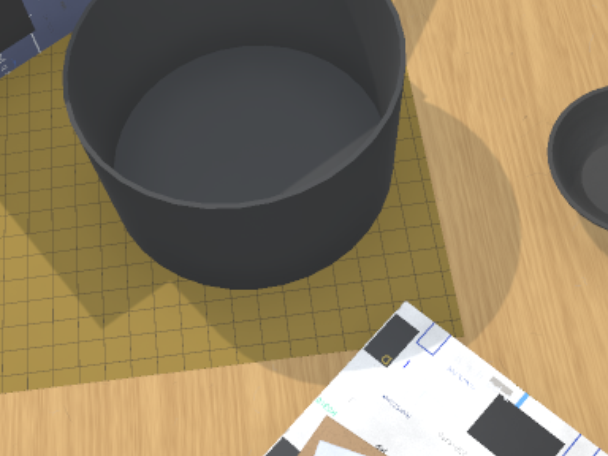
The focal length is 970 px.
Looking through the camera, point [402, 401] is about 57.2 centimetres away.
The z-distance from the camera to point [292, 76] is 69.0 centimetres.
The estimated depth of point [417, 301] from the camera is 61.2 centimetres.
The camera sees point [124, 18] at a depth of 62.2 centimetres.
